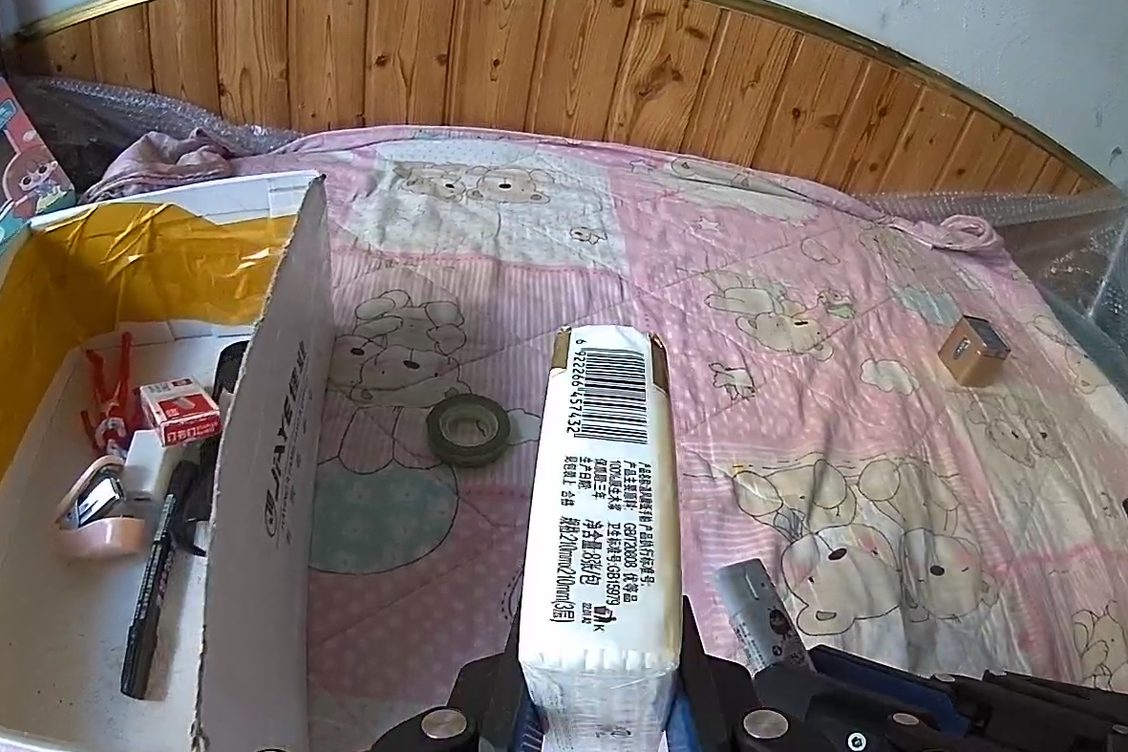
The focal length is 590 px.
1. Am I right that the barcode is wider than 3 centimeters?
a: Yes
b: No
b
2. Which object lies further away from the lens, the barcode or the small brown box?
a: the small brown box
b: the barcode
a
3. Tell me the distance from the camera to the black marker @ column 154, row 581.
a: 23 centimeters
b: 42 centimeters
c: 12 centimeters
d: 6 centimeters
a
